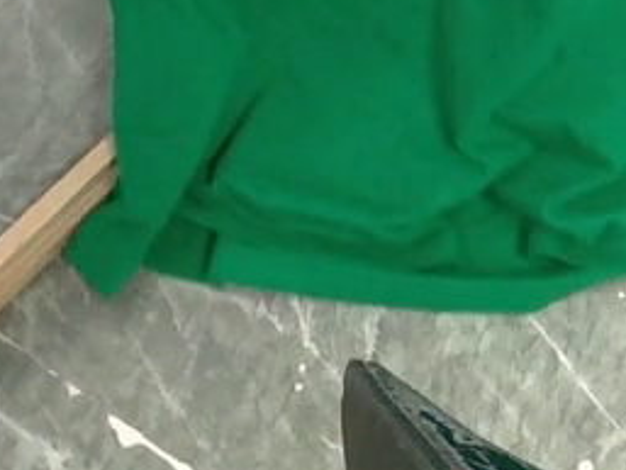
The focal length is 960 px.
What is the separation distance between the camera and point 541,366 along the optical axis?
1.679 feet

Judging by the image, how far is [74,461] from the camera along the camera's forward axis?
1.538ft

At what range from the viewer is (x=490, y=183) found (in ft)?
1.683

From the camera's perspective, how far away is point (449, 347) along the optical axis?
51.3 centimetres

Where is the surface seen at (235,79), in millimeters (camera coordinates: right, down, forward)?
(-41, -81, 497)

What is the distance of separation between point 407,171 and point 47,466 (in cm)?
23.9

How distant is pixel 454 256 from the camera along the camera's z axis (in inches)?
20.51

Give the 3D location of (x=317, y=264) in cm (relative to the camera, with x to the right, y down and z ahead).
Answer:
(0.2, 1.6, 51.2)

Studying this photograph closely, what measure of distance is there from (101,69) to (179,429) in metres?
0.232

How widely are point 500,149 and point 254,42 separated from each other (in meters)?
0.137

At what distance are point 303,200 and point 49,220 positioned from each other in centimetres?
13.4

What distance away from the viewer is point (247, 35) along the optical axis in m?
0.489

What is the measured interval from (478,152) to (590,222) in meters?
0.068

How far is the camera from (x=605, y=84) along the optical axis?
480 mm

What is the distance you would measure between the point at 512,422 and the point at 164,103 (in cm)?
23.9

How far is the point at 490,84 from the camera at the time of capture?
48.3 centimetres

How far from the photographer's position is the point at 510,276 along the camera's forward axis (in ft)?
1.706

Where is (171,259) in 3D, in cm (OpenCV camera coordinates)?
(-7.7, 1.3, 51.5)
